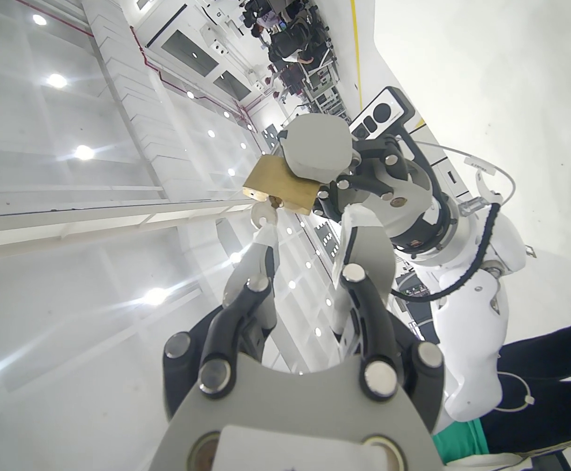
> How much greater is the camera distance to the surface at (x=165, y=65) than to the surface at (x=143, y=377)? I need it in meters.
2.25 m more distance.
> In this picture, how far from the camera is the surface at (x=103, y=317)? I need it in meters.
Roughly 2.44 m from the viewpoint.
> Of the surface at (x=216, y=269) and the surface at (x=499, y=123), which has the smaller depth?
That would be the surface at (x=499, y=123).
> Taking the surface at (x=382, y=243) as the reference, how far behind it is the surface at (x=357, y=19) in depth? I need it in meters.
It's 2.20 m deeper.
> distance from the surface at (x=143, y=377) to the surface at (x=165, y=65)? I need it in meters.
Roughly 5.96 m.
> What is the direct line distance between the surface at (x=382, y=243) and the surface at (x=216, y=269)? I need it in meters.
About 4.16 m apart.
